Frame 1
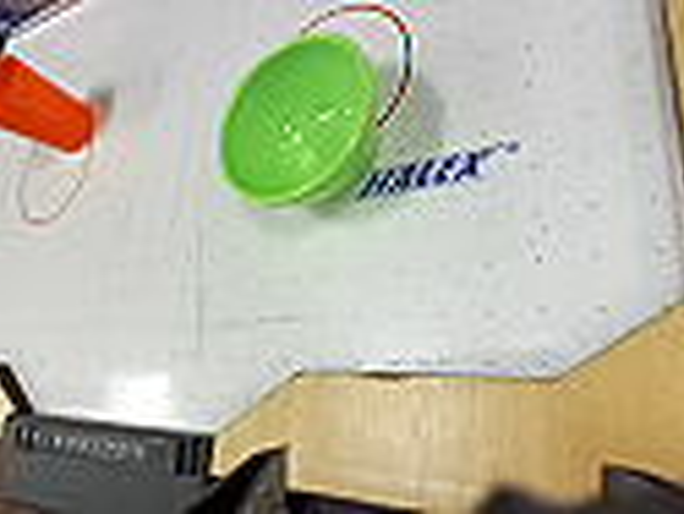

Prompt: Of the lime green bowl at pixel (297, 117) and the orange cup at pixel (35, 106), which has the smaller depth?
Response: lime green bowl

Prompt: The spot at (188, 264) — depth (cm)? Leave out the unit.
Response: 38.3

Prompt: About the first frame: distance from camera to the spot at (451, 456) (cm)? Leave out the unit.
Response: 23.2

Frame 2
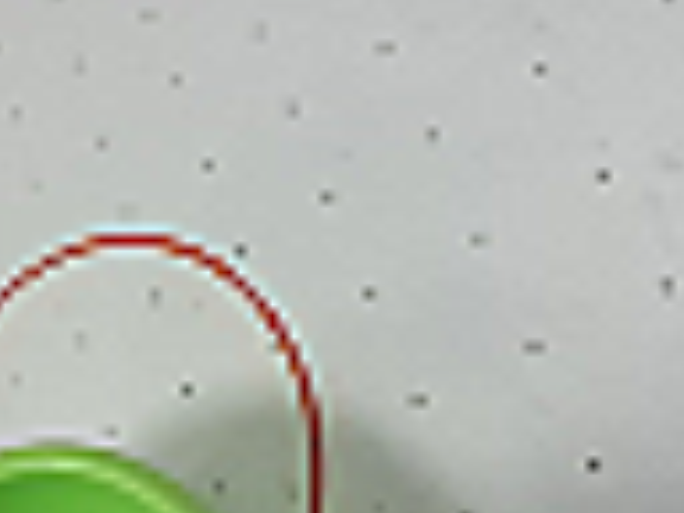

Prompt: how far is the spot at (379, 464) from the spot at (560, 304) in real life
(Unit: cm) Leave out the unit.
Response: 4.9

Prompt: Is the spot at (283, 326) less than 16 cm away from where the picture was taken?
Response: no

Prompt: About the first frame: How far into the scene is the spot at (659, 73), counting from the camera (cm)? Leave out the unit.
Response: 23.5

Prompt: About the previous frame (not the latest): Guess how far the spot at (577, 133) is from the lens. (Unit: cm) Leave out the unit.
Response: 24.9

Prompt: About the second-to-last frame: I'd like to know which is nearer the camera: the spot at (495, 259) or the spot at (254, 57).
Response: spot at (495, 259)

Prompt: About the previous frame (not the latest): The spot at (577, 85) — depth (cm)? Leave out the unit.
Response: 25.6

